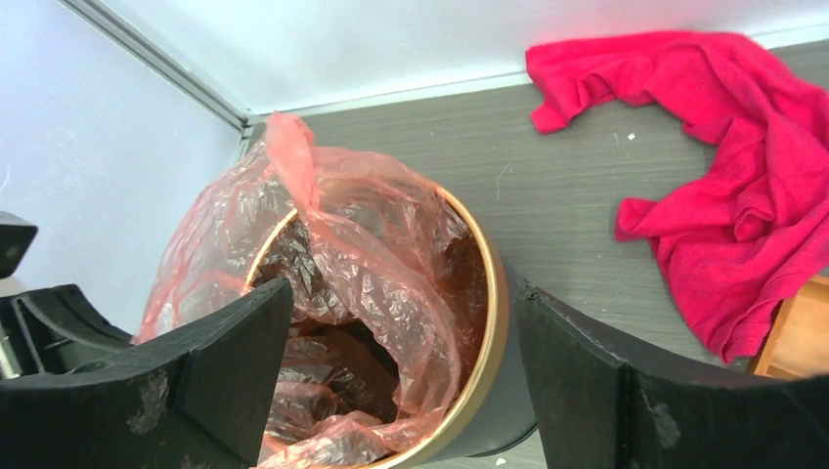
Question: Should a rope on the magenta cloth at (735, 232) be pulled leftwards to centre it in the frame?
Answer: yes

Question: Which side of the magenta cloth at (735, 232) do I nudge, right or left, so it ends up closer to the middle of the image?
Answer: right

